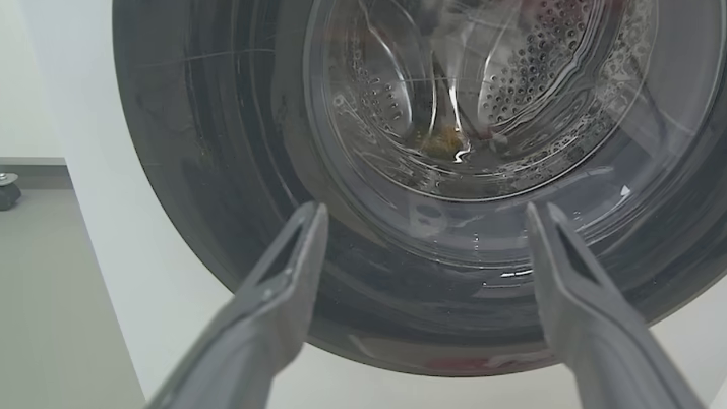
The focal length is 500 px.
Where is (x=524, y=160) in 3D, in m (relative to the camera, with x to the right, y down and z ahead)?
(0.140, -0.038, 0.420)

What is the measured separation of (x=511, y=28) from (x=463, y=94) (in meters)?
0.061

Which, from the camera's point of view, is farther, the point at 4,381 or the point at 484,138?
the point at 4,381

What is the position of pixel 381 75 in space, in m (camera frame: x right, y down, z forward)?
(0.015, -0.095, 0.371)

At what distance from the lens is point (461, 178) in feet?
1.381

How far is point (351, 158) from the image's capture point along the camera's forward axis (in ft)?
1.237

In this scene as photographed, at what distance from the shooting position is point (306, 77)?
1.087 feet

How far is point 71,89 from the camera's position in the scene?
331 millimetres

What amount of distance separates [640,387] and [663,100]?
38.6 centimetres

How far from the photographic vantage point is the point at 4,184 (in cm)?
94.6

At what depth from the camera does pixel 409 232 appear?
1.348ft

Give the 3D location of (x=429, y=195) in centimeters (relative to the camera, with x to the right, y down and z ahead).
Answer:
(5.7, -0.7, 41.6)

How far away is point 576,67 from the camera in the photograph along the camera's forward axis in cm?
38.4

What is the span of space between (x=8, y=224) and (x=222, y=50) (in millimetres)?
795

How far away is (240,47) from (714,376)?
593 mm

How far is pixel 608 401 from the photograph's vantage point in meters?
0.067

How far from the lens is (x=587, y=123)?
1.328 ft

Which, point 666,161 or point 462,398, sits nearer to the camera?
point 666,161

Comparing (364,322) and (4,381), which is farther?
(4,381)

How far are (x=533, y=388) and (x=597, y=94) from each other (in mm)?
316

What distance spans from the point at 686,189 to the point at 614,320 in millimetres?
374
